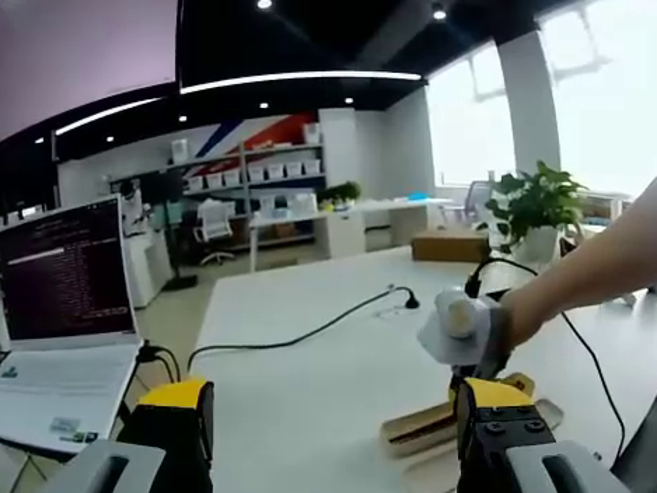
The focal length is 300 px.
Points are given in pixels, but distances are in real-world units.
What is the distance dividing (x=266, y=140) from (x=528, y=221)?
17.730ft

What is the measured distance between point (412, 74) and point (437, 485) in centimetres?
506.3

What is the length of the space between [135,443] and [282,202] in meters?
5.379

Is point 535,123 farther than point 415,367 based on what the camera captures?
Yes

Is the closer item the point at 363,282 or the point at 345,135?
the point at 363,282

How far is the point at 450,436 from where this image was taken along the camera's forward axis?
30.7 centimetres

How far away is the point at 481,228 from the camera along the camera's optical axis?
41.39 inches

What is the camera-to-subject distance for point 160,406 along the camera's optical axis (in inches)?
3.12

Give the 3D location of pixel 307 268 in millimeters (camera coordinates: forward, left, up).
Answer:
(1193, 85, -87)

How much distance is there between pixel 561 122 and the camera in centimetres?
198.9

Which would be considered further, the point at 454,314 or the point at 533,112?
the point at 533,112

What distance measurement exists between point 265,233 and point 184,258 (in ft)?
5.248

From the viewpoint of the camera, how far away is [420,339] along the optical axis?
29.3 centimetres

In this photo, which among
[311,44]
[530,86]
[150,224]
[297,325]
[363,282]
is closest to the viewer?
[297,325]

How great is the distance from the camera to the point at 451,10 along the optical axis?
7.151ft

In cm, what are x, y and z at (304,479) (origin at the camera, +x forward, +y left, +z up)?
(27.6, 3.4, -28.1)

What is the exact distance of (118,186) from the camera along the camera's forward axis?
16.814 feet

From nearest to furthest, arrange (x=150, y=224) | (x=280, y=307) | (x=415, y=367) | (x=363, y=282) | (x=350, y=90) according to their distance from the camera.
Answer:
(x=415, y=367), (x=280, y=307), (x=363, y=282), (x=150, y=224), (x=350, y=90)

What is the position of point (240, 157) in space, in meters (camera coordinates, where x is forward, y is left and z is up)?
(5.319, 1.698, 1.689)

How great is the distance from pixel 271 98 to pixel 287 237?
109.45 inches

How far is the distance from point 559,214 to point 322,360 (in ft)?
3.225

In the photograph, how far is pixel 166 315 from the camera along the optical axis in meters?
2.817

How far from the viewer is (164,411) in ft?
0.254
